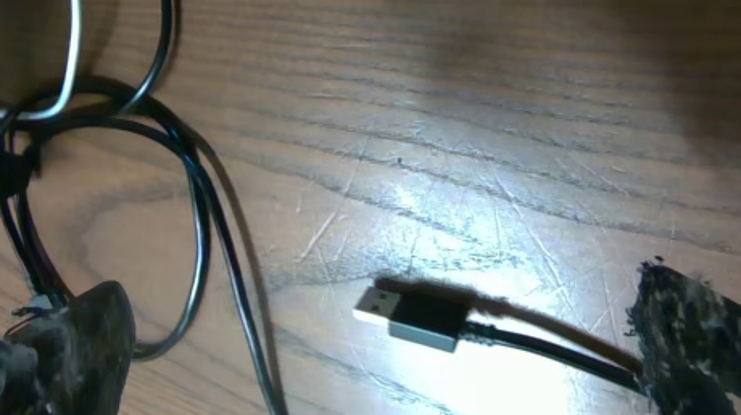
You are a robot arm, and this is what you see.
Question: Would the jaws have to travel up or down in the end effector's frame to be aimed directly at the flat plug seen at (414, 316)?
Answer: down

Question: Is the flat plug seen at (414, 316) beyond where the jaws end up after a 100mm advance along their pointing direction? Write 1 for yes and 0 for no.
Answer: 0

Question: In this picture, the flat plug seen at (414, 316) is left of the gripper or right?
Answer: right

